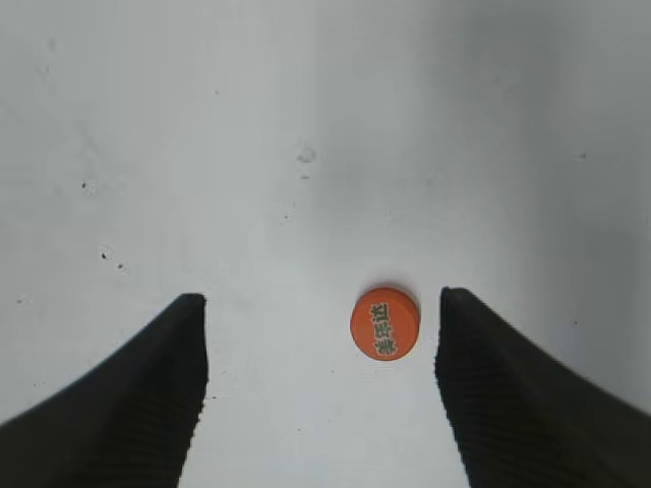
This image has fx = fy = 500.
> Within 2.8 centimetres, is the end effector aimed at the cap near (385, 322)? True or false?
False
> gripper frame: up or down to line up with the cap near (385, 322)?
Down
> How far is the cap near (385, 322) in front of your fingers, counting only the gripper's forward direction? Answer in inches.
2.7 inches
